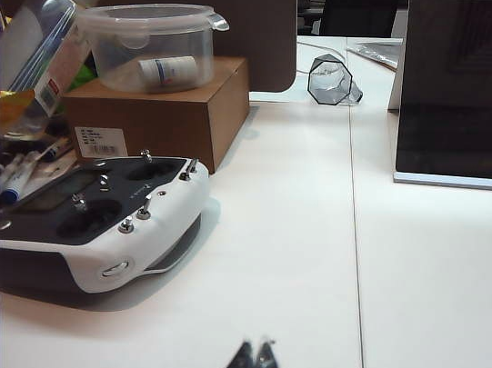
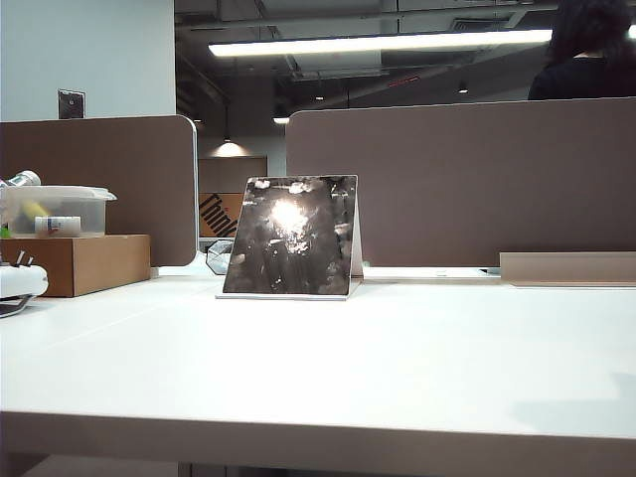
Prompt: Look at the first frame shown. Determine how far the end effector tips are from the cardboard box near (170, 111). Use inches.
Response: 15.4 inches

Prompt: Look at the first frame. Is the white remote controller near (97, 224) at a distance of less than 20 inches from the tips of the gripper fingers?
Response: yes

